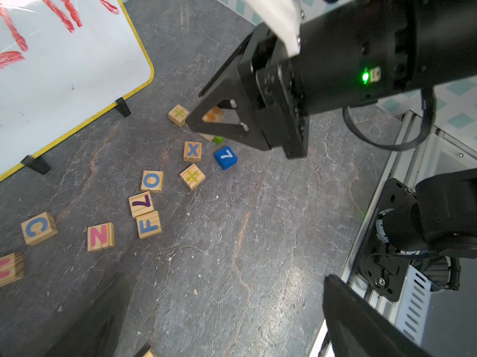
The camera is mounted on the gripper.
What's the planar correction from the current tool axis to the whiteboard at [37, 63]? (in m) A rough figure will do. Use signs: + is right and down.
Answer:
(-0.25, -0.09)
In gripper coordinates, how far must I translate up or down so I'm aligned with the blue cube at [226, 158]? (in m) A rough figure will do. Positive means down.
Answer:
0.05
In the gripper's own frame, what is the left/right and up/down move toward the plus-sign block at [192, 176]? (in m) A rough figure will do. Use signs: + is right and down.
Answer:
(-0.05, 0.06)
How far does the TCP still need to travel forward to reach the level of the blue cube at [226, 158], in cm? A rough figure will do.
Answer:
26
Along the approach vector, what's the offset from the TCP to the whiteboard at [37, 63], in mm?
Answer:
243
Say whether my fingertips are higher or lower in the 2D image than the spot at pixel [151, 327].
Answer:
higher
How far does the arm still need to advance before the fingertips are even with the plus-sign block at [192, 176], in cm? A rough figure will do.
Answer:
23
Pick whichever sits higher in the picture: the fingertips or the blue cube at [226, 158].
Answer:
the blue cube at [226, 158]
